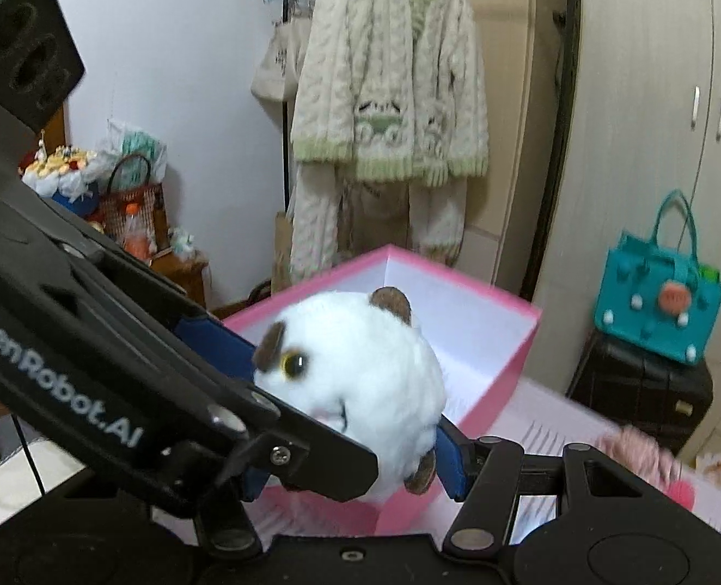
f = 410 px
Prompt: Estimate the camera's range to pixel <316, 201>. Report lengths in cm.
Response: Roughly 94.6 cm from the viewpoint.

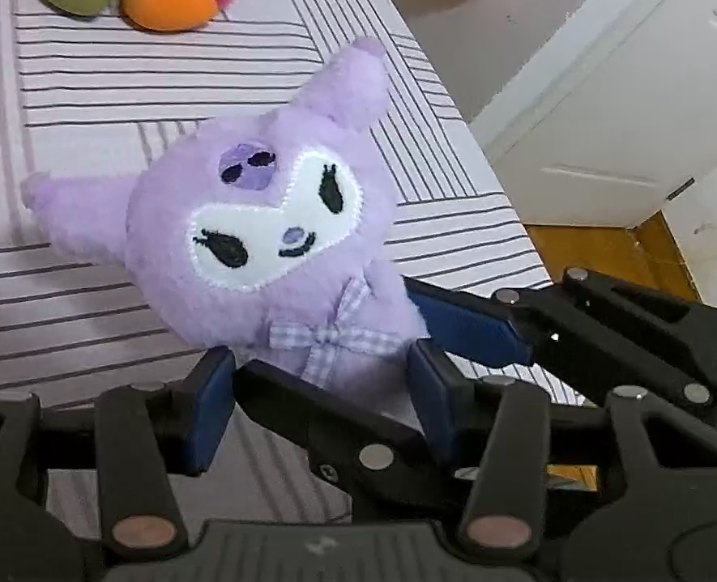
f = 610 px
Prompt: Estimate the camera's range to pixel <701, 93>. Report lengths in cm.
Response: Roughly 109.0 cm from the viewpoint.

